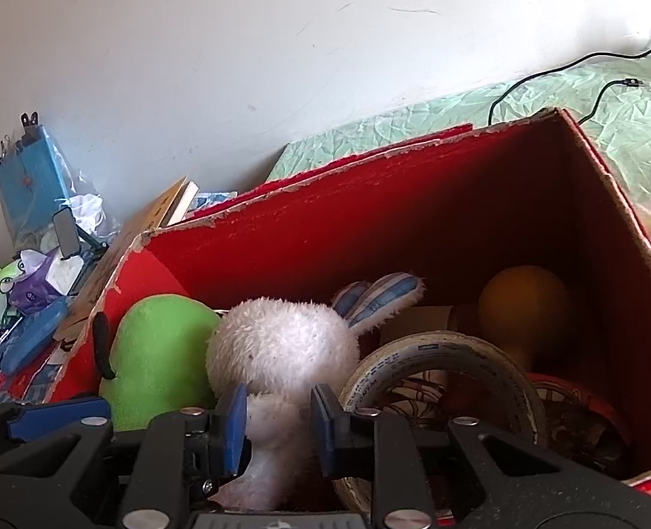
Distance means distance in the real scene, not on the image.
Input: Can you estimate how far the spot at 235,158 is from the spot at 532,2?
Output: I'd say 526 millimeters.
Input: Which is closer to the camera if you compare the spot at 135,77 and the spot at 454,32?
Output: The spot at 454,32 is nearer.
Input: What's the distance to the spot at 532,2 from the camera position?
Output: Close to 459 millimeters.
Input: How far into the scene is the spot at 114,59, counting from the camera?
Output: About 626 millimeters.
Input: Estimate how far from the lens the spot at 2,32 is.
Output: It's roughly 593 millimeters from the lens.
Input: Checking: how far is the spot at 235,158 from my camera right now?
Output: I'd estimate 729 millimeters.
